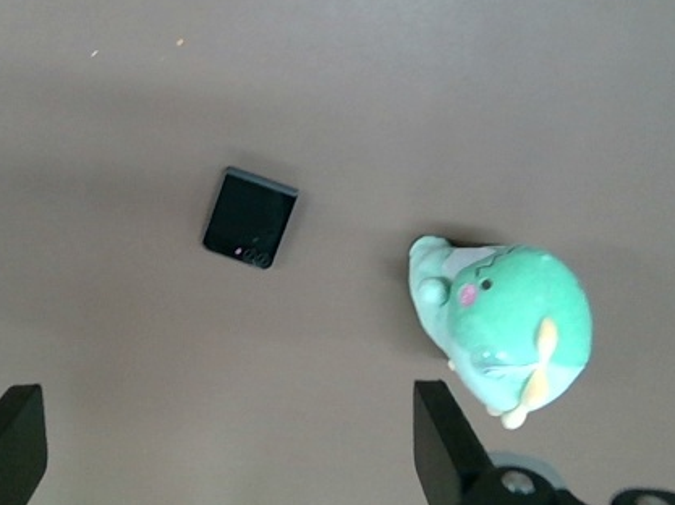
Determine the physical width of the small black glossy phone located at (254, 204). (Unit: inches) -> 2.7 inches.
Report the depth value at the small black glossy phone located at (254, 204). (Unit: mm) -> 595 millimeters.
